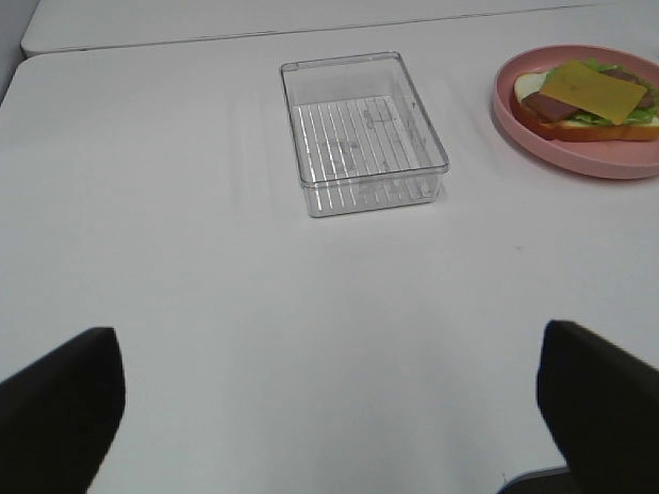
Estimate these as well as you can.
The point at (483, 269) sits 446 mm from the camera.
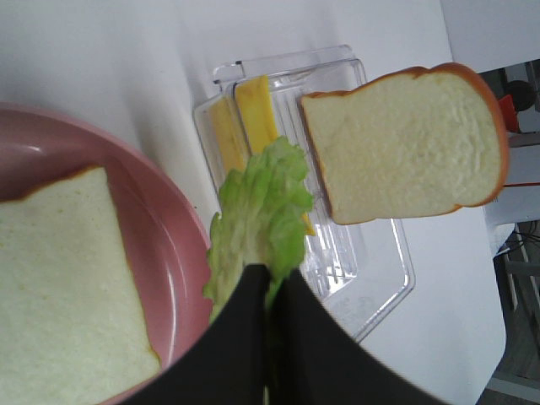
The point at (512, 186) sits 1787 mm from the camera.
